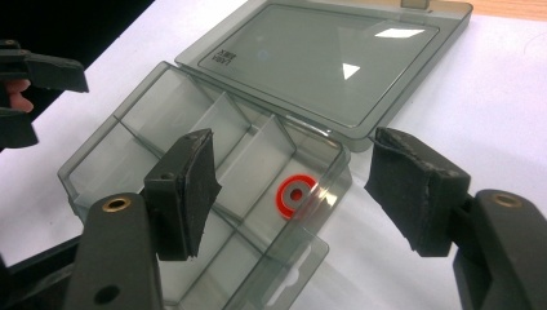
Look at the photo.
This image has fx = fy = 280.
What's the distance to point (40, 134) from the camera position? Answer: 367 millimeters.
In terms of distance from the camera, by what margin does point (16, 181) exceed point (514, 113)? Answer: 182 millimeters.
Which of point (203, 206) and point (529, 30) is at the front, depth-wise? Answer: Point (203, 206).
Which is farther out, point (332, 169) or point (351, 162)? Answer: Point (351, 162).
